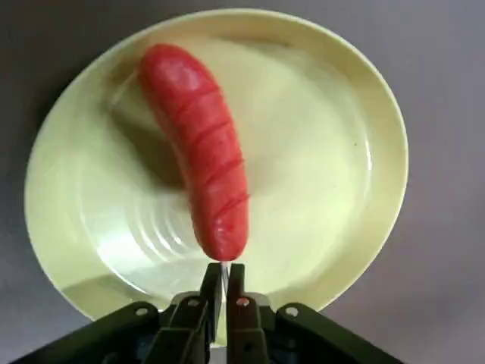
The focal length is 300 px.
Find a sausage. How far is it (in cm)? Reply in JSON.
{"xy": [205, 145], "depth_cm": 11.3}
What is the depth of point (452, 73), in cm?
15.8
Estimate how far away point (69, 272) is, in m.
0.149
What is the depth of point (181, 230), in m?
0.163
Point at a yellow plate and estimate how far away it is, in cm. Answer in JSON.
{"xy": [319, 174], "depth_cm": 16.6}
